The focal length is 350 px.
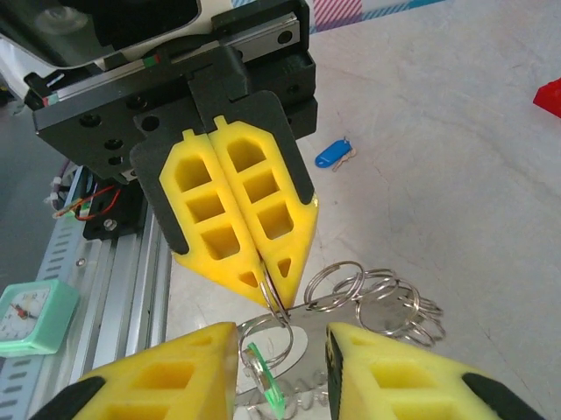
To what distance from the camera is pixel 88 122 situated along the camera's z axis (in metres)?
0.119

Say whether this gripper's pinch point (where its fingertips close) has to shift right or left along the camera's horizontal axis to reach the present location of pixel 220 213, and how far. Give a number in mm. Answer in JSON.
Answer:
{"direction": "left", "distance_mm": 20}

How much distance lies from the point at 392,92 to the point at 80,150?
41.5cm

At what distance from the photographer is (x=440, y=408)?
0.058 m

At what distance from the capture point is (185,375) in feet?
0.231

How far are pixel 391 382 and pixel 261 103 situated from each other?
3.39 inches

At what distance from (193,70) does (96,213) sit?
1.086 feet

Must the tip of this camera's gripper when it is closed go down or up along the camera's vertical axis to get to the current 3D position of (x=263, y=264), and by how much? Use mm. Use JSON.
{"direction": "up", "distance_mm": 18}

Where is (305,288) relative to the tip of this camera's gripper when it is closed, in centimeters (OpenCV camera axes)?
(2.4, 3.2, 20.8)

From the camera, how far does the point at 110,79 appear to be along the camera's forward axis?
119mm

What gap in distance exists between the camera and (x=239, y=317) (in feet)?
0.977

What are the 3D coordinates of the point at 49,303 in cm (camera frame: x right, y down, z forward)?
(-20.4, 8.3, 30.6)

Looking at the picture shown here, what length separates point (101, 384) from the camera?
0.201ft

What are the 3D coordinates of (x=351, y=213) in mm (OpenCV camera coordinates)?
(75, 3, 343)

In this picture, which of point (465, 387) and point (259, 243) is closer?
point (465, 387)

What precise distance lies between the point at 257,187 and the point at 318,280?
0.199 m

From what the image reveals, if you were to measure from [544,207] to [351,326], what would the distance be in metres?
0.314

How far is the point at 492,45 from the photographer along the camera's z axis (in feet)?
1.542

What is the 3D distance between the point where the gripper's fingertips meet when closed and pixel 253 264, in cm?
2.6

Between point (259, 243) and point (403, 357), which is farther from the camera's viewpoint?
point (259, 243)

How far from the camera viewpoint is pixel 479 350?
0.247m

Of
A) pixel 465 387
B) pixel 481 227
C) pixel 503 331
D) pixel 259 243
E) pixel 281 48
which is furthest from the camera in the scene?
pixel 481 227

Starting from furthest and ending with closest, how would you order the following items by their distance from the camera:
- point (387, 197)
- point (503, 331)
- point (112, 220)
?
point (112, 220)
point (387, 197)
point (503, 331)

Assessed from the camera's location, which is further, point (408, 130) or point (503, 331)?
point (408, 130)

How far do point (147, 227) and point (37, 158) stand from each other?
26.7 cm

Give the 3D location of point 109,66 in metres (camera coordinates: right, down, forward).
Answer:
(-0.060, -0.052, 0.123)

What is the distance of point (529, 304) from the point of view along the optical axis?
0.259 m
